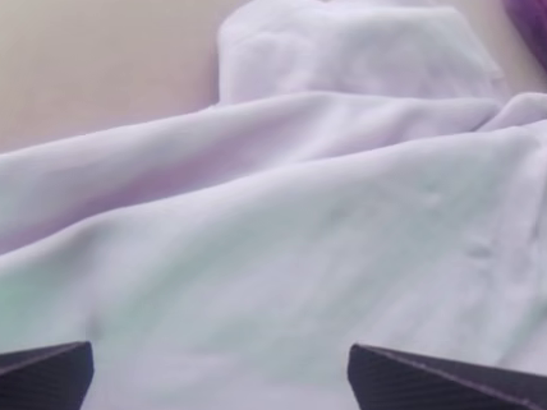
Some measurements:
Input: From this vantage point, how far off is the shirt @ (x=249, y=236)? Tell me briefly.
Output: 12 cm from the camera.
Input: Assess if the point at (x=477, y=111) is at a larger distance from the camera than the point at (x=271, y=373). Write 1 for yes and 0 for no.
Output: 1
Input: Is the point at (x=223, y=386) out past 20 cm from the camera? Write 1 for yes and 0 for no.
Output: 0
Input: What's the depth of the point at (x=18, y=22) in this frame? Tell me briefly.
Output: Depth: 14 cm.
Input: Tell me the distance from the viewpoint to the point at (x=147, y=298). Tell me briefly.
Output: The camera is 12 cm from the point at (x=147, y=298).
